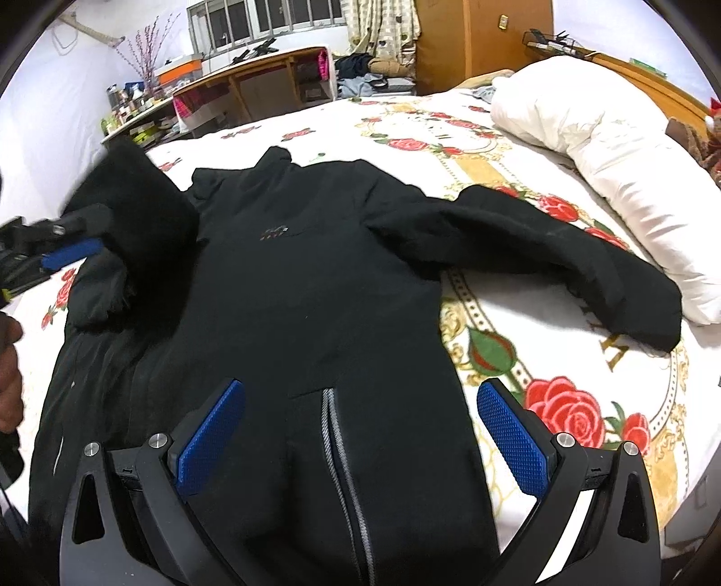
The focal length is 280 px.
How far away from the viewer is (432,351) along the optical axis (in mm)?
192

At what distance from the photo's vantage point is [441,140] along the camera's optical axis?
554 millimetres

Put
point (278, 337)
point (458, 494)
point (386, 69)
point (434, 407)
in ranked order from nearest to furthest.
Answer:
point (458, 494) → point (434, 407) → point (278, 337) → point (386, 69)

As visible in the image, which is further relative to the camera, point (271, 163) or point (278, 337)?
point (271, 163)

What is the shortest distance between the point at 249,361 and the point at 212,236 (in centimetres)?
20.9

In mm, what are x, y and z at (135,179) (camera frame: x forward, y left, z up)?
(176, 208, 115)

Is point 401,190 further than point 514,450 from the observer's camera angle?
Yes

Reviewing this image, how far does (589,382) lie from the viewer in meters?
0.182

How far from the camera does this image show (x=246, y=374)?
0.188 metres

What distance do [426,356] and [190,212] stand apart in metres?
0.303

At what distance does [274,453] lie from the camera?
0.151 m

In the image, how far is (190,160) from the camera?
703 millimetres

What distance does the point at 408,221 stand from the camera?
0.228 m

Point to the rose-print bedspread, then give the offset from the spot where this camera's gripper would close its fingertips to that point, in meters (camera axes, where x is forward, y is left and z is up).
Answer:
[563,396], offset (0.051, -0.174, -0.045)

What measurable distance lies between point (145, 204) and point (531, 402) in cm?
39.0

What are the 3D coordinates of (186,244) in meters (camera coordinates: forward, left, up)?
(0.293, 0.215, 0.072)

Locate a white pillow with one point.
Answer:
[631, 157]

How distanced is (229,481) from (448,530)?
0.138m

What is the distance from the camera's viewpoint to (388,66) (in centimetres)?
118.0
